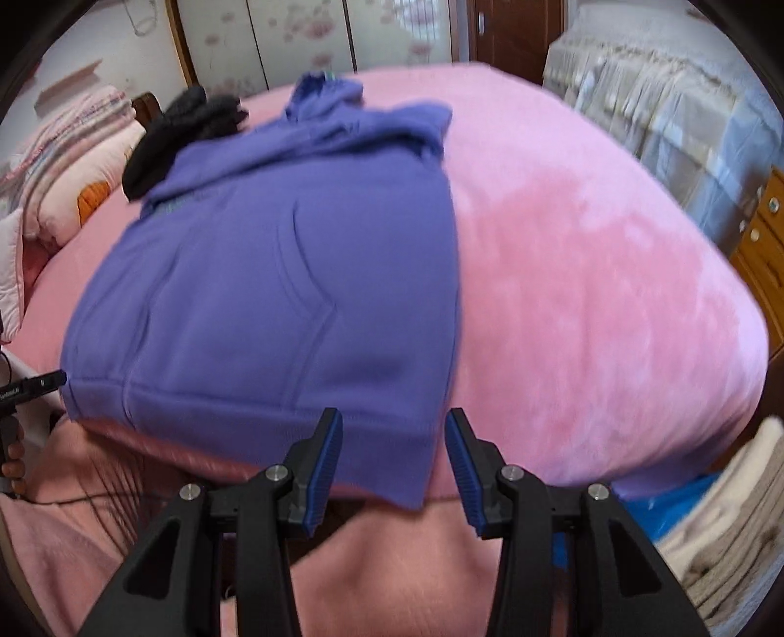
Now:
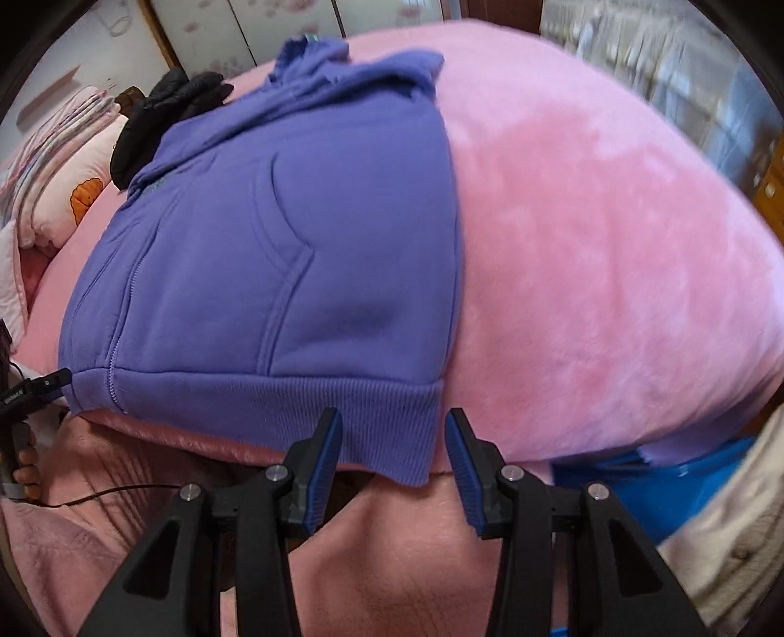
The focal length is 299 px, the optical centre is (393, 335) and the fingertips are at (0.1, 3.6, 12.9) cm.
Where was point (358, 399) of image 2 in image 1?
[371, 435]
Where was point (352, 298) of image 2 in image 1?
[367, 352]
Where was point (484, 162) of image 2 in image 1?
[484, 233]
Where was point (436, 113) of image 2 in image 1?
[443, 178]
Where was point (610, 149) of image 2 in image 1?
[595, 220]
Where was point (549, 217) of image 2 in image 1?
[534, 289]
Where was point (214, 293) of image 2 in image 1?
[240, 332]
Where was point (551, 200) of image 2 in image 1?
[537, 273]
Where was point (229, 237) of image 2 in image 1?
[254, 280]
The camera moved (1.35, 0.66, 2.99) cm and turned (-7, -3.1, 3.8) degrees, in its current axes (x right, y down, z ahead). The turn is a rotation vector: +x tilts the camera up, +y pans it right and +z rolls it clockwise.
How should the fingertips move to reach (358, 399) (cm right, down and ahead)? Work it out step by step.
In image 1: (371, 435)
Lens distortion: small
Corrected for the turn = (371, 435) rotated by (7, 3.1, -3.8) degrees = (393, 396)
Parallax in x = 393 - 358 = 35 px
Pixels from centre = 393 - 393 = 0 px
Depth = (focal length · move right - pixels from centre · move ahead) / parallax = (299 · 1.35 - 0 · 2.99) / 35 = (403.65 - 0) / 35 = 403.65 / 35 = 11.5 cm
Right of the camera = (x - centre x) · depth / focal length = (358 - 393) · 11.5 / 299 = -1.3 cm
Down from the camera = (y - centre y) · depth / focal length = (399 - 335) · 11.5 / 299 = 2.5 cm
Offset = (right, down, depth) - fingertips = (-1.3, 2.5, 11.5) - (0.1, 3.6, 12.9) = (-1.4, -1.1, -1.4) cm
Between the fingers? maybe
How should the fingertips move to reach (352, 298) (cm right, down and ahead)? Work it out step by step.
In image 1: (367, 352)
Lens distortion: small
Corrected for the turn = (367, 352) rotated by (7, 3.1, -3.8) degrees = (383, 317)
Parallax in x = 383 - 352 = 31 px
Pixels from centre = 383 - 393 = -10 px
Depth = (focal length · move right - pixels from centre · move ahead) / parallax = (299 · 1.35 - (-10) · 2.99) / 31 = (403.65 - (-29.9)) / 31 = 433.55 / 31 = 14.0 cm
Right of the camera = (x - centre x) · depth / focal length = (352 - 393) · 14.0 / 299 = -1.9 cm
Down from the camera = (y - centre y) · depth / focal length = (298 - 335) · 14.0 / 299 = -1.7 cm
Offset = (right, down, depth) - fingertips = (-1.9, -1.7, 14.0) - (0.1, 3.6, 12.9) = (-2.0, -5.3, 1.1) cm
Between the fingers? no
